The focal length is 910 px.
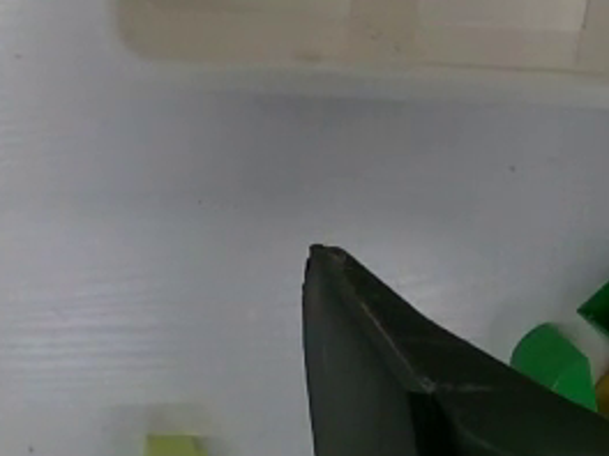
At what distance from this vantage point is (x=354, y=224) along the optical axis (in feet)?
1.15

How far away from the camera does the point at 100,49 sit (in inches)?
12.09

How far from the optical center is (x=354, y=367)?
0.10 meters

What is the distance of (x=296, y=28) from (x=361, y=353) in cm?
23.5

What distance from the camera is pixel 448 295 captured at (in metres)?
0.37

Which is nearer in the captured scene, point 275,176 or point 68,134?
point 68,134

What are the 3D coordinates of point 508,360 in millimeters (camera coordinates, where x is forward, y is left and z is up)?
(387, -80, -53)

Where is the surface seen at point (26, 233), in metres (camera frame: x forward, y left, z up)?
(0.322, 0.101, -0.002)

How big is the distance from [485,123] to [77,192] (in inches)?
6.04

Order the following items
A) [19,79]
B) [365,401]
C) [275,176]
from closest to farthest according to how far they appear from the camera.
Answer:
[365,401] < [19,79] < [275,176]

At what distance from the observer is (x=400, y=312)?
114 mm

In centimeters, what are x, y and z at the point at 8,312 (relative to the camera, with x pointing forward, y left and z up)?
(33.0, 11.1, -3.2)

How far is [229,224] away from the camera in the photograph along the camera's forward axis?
340 millimetres

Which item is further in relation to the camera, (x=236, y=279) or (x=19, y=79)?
(x=236, y=279)

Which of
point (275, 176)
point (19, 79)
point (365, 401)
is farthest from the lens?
point (275, 176)

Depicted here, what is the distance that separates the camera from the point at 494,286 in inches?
14.73

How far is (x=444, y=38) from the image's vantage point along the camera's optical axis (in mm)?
334

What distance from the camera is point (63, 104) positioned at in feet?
1.02

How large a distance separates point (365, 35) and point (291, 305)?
0.361ft

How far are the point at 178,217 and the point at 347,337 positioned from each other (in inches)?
9.20

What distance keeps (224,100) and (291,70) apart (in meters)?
0.10

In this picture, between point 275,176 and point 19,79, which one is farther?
point 275,176

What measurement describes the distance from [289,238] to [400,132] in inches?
2.24
